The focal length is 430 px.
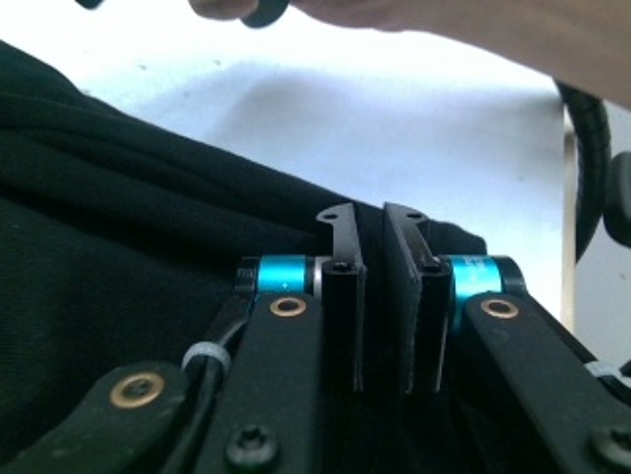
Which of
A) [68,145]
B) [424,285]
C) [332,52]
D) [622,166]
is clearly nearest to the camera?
[424,285]

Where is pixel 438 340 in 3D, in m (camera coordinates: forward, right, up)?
(0.084, 0.025, -0.021)

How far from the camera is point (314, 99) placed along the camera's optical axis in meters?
0.198

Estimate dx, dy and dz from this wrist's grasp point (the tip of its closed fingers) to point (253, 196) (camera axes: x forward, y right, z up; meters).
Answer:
(0.023, -0.033, 0.014)

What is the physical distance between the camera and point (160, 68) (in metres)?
0.197

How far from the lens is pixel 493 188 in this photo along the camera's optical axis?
0.589 ft

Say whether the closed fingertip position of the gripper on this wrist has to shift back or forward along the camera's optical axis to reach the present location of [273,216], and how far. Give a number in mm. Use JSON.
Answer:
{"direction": "forward", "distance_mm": 22}

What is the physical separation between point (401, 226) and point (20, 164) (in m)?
0.110

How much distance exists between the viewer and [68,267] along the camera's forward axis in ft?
0.356

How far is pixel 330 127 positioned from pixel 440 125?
5.4 cm

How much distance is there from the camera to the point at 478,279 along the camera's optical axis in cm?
8.3

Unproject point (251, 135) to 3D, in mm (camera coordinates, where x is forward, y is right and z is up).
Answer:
(179, -26, 42)

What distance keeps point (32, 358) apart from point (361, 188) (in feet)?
0.388

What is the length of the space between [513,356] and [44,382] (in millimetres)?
96

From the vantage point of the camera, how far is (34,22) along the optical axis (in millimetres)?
205

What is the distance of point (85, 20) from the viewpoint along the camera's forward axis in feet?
0.692

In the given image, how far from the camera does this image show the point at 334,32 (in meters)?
0.235

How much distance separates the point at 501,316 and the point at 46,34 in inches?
9.01

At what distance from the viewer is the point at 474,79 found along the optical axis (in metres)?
0.228

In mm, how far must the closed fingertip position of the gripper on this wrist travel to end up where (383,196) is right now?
62

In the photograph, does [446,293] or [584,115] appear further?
[584,115]

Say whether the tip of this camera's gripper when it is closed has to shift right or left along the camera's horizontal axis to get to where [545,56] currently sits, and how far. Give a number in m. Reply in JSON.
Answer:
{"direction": "right", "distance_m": 0.078}

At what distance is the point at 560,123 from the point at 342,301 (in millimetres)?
193

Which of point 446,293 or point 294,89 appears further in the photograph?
point 294,89

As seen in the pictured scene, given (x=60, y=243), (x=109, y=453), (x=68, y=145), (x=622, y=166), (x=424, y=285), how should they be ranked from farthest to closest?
(x=622, y=166) → (x=68, y=145) → (x=60, y=243) → (x=424, y=285) → (x=109, y=453)

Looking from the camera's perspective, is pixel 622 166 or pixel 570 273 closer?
pixel 570 273

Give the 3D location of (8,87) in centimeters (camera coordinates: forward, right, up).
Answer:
(15.7, -11.0, 5.4)
